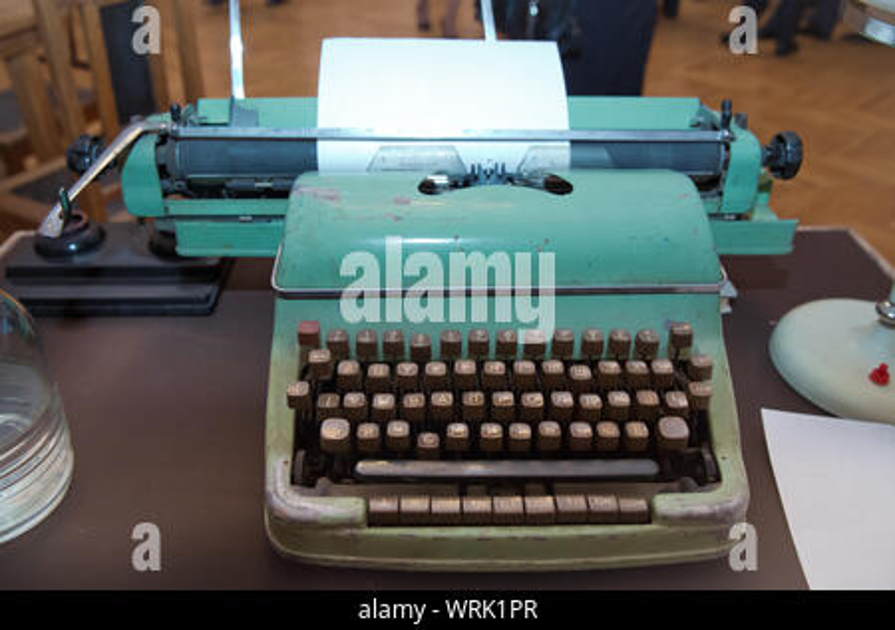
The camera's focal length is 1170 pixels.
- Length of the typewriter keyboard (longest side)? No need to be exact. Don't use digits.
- twenty-nine centimetres
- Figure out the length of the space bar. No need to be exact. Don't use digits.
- twenty-one centimetres
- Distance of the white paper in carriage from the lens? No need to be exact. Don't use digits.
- ninety-five centimetres
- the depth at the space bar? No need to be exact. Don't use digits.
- eighty centimetres
